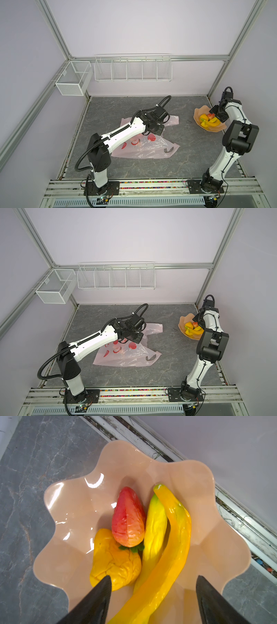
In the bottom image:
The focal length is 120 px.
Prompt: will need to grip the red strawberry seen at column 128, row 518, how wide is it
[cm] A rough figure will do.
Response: Looks like 4 centimetres.

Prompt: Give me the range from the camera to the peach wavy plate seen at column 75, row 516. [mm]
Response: Estimated at 167 millimetres.

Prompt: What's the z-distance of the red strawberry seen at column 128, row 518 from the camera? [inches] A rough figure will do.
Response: Around 6 inches.

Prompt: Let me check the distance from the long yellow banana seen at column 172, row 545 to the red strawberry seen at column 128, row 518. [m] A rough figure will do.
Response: It's about 0.06 metres.

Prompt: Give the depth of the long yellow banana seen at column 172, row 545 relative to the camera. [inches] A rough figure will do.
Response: It's 6 inches away.

